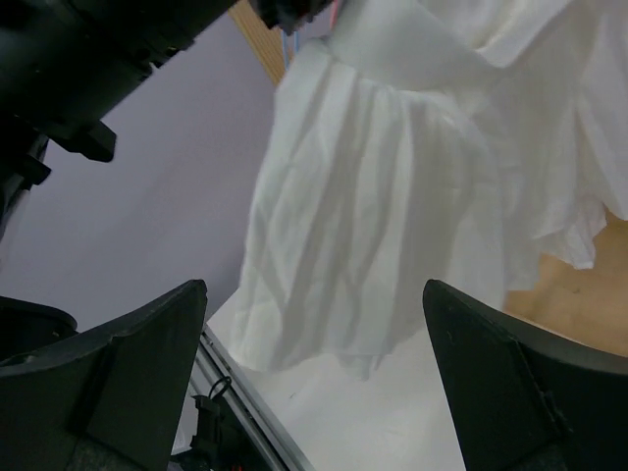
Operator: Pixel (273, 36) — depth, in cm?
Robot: About 53.0 cm from the camera.
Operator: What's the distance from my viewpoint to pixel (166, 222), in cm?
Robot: Roughly 72.9 cm from the viewpoint.
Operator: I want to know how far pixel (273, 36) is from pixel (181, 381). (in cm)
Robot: Looks like 52.2 cm.
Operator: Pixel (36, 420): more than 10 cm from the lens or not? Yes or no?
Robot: No.
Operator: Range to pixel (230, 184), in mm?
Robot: Around 780 mm.
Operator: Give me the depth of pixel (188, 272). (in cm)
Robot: Estimated at 80.4 cm.
